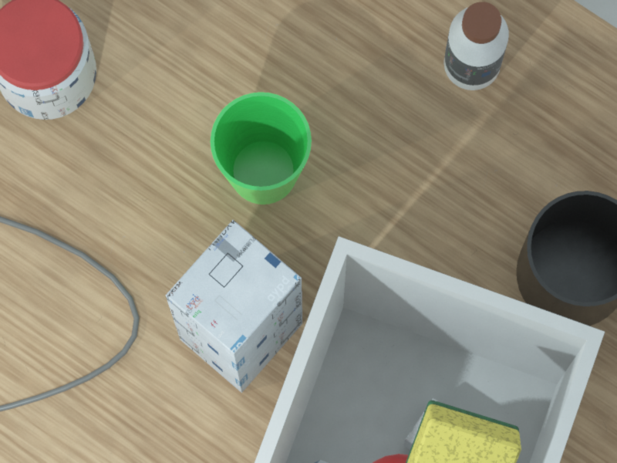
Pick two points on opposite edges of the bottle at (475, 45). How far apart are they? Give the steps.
Actual size ~ 4.6 cm
Opposite edges: (447, 39), (504, 52)
Apparent size = sqrt((504 - 447)**2 + (52 - 39)**2) = 58 px
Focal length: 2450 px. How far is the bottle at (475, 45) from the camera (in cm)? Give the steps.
Distance from the camera = focal length * actual size / apparent size = 2450 * 4.6 / 58 = 194.3 cm
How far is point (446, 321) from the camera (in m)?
1.853
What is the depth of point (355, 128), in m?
1.988
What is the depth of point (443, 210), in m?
1.974
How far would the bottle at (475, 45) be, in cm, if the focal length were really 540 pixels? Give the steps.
Distance from the camera = focal length * actual size / apparent size = 540 * 4.6 / 58 = 42.8 cm
